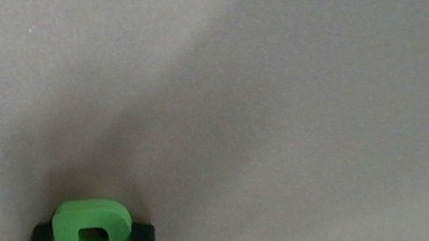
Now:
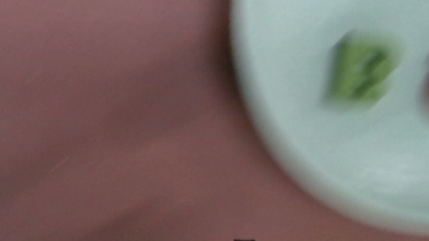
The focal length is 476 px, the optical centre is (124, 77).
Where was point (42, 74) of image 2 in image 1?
out of view
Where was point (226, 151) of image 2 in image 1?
out of view
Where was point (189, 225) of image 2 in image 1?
out of view
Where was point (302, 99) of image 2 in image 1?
out of view
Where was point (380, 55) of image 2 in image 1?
out of view
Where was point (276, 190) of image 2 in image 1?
out of view
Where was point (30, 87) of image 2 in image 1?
out of view
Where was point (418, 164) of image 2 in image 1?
out of view
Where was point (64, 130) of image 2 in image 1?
out of view
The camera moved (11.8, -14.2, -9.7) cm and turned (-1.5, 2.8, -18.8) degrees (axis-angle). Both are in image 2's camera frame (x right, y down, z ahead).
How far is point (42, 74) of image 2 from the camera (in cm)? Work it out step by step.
Match in image 1: out of view, so can't triangulate
Depth ~ 22.2 cm
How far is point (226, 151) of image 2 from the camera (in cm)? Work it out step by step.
Match in image 1: out of view, so can't triangulate
Depth ~ 22.9 cm
